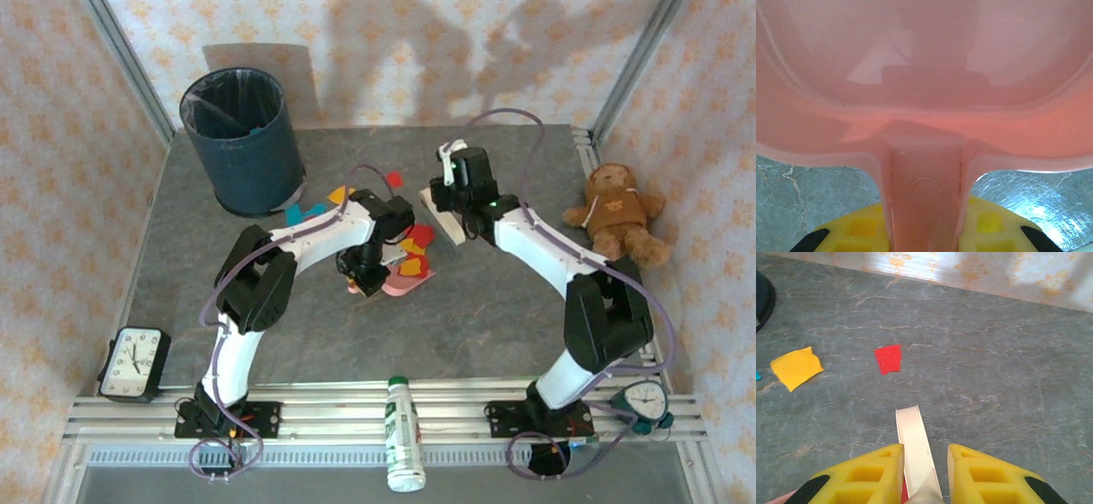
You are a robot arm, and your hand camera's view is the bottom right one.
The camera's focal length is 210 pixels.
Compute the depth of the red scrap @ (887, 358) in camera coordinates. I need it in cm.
~31.4 centimetres
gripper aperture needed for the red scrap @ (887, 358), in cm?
~3.6 centimetres
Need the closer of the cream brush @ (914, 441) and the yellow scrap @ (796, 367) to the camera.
the cream brush
